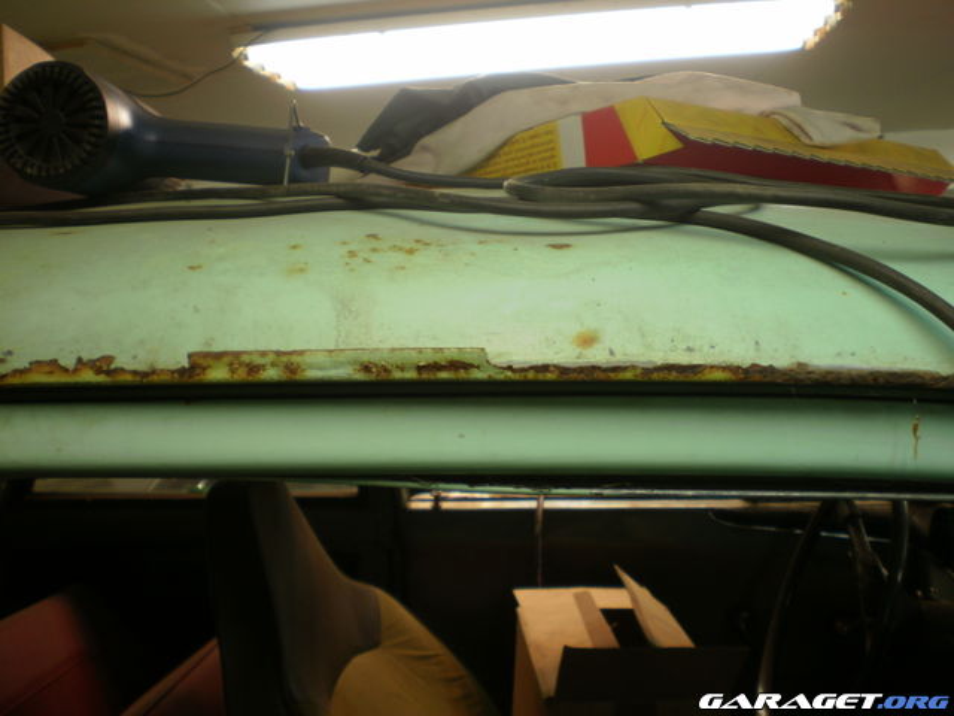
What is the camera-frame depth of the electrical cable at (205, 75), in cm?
195.0
